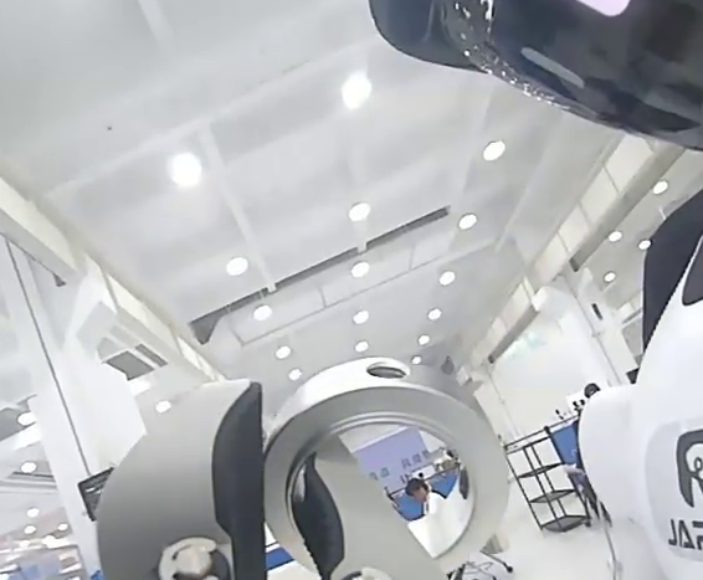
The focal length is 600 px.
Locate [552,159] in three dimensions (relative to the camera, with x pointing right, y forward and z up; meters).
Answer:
(2.433, 8.137, 1.540)

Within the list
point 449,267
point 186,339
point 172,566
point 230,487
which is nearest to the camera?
point 172,566

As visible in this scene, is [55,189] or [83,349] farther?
[83,349]

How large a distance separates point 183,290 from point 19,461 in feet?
10.033

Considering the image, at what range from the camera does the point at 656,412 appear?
0.970ft

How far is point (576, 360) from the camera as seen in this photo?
8215 millimetres

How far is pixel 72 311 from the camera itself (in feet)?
19.649

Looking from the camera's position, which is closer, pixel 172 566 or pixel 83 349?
pixel 172 566

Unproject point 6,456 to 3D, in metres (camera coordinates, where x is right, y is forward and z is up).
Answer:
(-4.389, 6.876, -2.010)

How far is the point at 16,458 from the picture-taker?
688.6cm

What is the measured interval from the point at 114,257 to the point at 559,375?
227.24 inches

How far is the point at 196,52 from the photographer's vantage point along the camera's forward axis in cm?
500.5

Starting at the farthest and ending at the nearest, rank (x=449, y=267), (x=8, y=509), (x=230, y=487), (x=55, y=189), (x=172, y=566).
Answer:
(x=449, y=267) > (x=8, y=509) > (x=55, y=189) > (x=230, y=487) > (x=172, y=566)

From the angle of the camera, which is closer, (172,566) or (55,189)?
(172,566)

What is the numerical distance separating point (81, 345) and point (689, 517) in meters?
6.582

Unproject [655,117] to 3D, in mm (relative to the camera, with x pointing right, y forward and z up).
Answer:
(150, 337, 83)

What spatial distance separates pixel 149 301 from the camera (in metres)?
7.377

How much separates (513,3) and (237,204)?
6.486 m

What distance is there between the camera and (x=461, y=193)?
26.670 ft

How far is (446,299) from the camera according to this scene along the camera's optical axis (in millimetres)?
8961

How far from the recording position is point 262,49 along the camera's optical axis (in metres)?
5.256

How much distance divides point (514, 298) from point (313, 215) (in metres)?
3.282

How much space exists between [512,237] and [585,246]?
3.157ft
